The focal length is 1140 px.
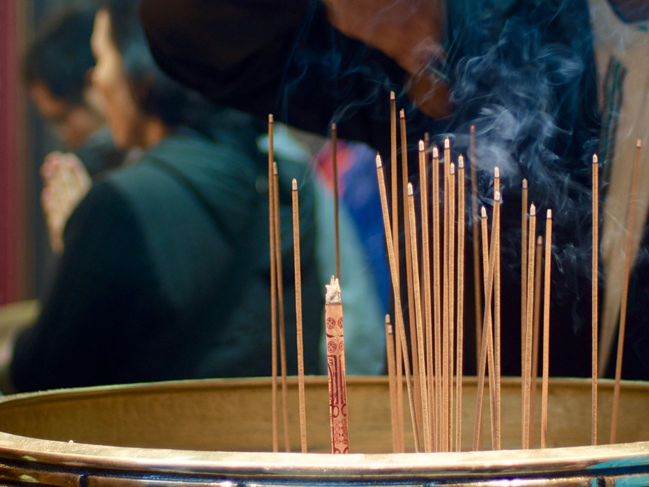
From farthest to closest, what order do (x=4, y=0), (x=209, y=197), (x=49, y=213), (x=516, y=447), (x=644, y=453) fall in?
(x=4, y=0), (x=49, y=213), (x=209, y=197), (x=516, y=447), (x=644, y=453)

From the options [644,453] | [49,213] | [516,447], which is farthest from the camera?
[49,213]

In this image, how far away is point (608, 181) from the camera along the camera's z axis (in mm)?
1174

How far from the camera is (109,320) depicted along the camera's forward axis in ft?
5.67

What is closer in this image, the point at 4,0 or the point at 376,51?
the point at 376,51

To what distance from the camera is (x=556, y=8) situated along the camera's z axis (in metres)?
1.20

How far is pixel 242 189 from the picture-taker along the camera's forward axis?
185 centimetres

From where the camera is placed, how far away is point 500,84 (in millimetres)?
1203

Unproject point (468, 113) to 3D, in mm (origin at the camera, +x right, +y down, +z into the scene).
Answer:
(153, -139, 1205)

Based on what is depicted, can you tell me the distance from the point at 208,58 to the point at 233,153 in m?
0.60

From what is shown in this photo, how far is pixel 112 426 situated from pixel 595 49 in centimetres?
61

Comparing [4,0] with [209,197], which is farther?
[4,0]

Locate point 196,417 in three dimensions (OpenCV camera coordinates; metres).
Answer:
(-0.12, 0.16, 1.11)

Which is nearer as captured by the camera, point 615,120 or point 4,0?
point 615,120

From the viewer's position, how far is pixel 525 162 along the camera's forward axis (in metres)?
1.17

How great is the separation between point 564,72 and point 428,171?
193 millimetres

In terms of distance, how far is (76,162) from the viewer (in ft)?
10.0

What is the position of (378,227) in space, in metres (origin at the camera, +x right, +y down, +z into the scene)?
(0.09, -0.03, 1.80)

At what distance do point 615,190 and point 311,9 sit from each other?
0.38 m

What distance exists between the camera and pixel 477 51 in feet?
3.98

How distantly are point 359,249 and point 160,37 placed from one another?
0.85m

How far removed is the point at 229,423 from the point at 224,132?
84 centimetres

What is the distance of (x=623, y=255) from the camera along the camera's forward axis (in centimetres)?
114
